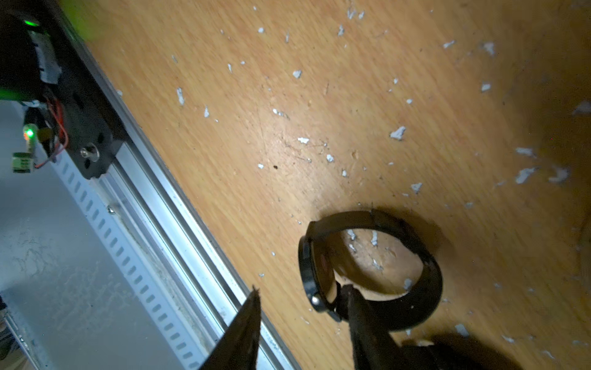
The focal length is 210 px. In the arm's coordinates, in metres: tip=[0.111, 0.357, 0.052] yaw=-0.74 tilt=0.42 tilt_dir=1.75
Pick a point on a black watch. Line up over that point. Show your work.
Black watch: pixel (403, 312)
Where the gripper would land: (306, 287)
Error right in the image ≈ 0.049 m
Error up in the image ≈ -0.019 m
Image right, in the arm's axes = (cos(yaw), sin(yaw)) = (cos(-0.74), sin(-0.74)) = (0.738, -0.674)
Image up, in the arm's axes = (-sin(yaw), cos(yaw)) = (0.674, 0.738)
Move = error right × image right + error up × image up = 0.049 × (0.738, -0.674) + (-0.019) × (0.674, 0.738) = (0.023, -0.047) m
Goal = tip + move = (0.111, 0.357) + (0.023, -0.047) = (0.134, 0.310) m
Distance to move = √(0.023² + (-0.047)²) = 0.052 m
Lined up to begin with (within 0.02 m)? 0.052 ≥ 0.02, so no
